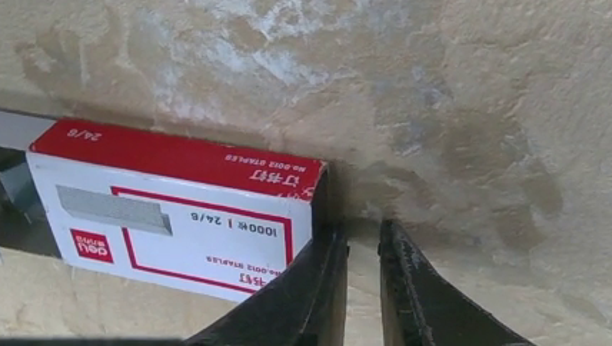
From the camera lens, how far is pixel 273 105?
0.448 ft

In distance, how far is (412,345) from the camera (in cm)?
7.8

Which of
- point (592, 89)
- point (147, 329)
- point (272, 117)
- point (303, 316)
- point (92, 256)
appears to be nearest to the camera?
point (303, 316)

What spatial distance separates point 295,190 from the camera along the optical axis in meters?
0.132

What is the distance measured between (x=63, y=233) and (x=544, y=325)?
0.122 m

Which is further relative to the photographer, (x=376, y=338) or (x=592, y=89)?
(x=376, y=338)

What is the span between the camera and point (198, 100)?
142 mm

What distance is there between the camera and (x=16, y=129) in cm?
15.4

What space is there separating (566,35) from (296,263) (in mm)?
64

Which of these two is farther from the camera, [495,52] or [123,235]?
[123,235]

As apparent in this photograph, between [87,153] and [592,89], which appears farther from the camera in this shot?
[87,153]

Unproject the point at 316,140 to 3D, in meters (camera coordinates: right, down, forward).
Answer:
(0.003, -0.007, 0.139)

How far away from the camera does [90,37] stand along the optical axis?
0.459 feet

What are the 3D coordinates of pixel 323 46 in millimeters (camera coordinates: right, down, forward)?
(4, -25, 124)

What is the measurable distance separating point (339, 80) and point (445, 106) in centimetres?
2.2

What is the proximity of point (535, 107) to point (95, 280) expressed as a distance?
14.2cm

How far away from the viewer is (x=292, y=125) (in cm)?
13.8

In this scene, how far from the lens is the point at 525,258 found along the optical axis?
0.465 feet

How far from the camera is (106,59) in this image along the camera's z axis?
14.2 cm

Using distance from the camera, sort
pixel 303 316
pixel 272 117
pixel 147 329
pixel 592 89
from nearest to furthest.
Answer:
1. pixel 303 316
2. pixel 592 89
3. pixel 272 117
4. pixel 147 329

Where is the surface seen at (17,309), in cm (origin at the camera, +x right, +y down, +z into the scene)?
(-9.7, 4.6, 22.0)

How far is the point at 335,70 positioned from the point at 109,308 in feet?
0.396
